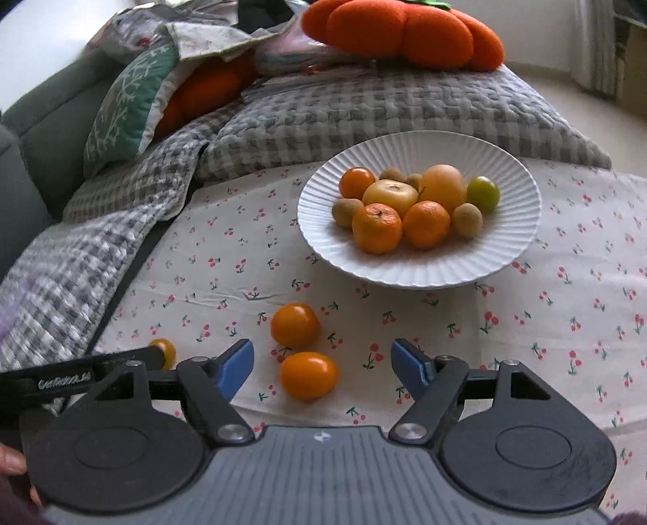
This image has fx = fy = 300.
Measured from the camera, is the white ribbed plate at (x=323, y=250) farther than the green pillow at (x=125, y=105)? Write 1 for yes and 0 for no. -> 0
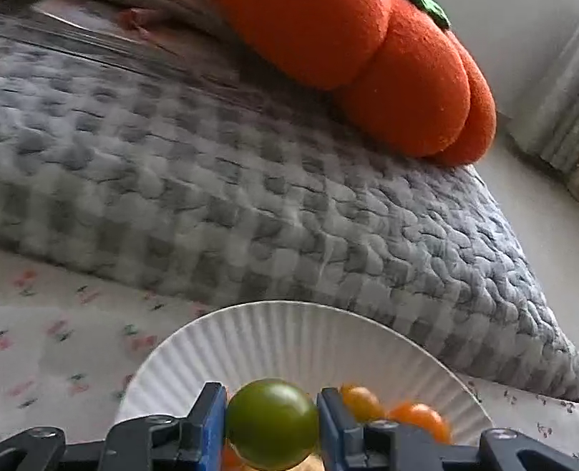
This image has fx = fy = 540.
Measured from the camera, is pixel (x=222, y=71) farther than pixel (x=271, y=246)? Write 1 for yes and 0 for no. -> 1
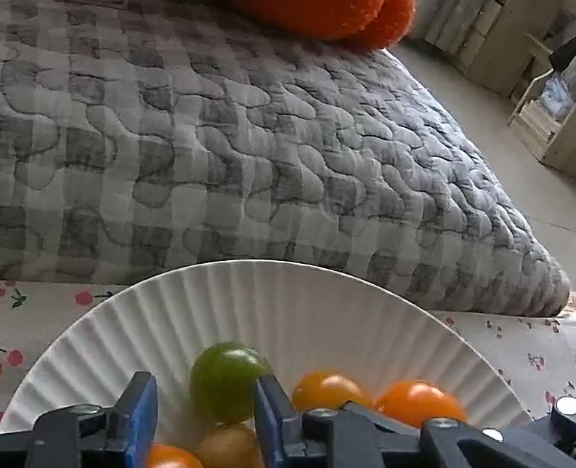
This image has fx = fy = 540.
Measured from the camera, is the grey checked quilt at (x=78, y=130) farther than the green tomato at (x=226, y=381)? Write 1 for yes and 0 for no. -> 1
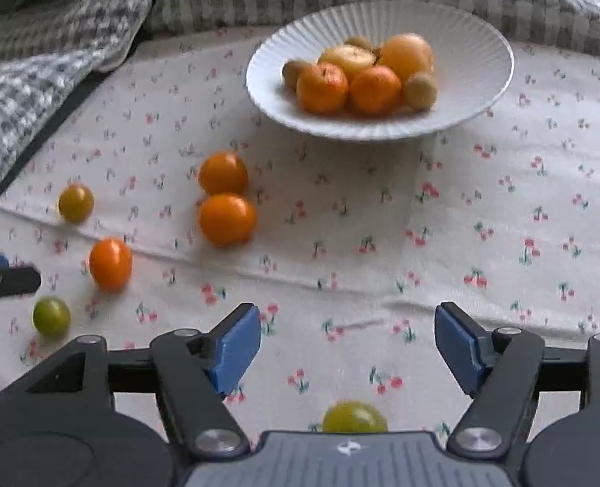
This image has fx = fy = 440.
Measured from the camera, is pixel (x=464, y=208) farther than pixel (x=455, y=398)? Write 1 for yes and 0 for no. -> 1
